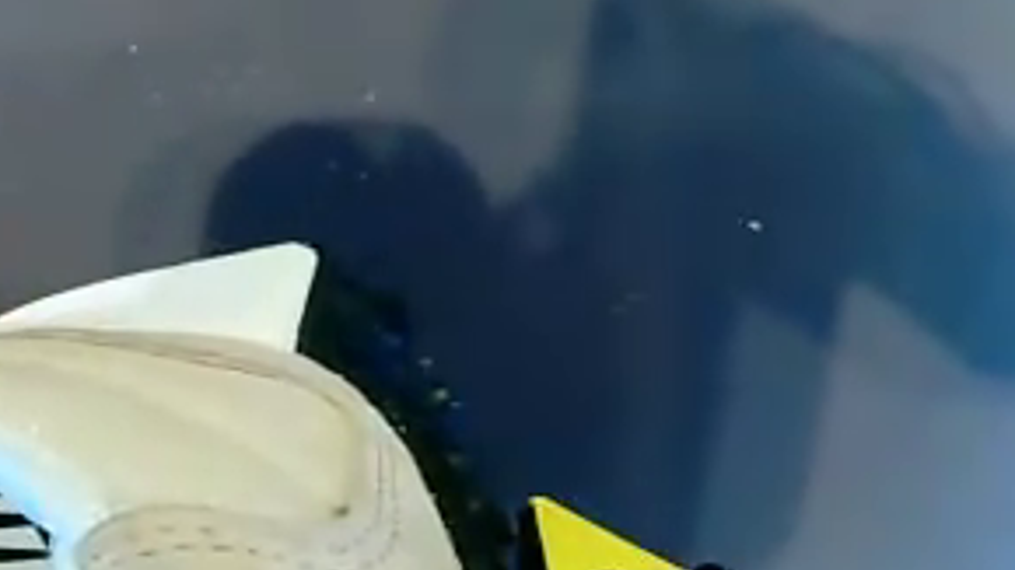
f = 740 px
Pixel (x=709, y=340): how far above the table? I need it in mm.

about 0 millimeters

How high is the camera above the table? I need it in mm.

about 180 millimeters

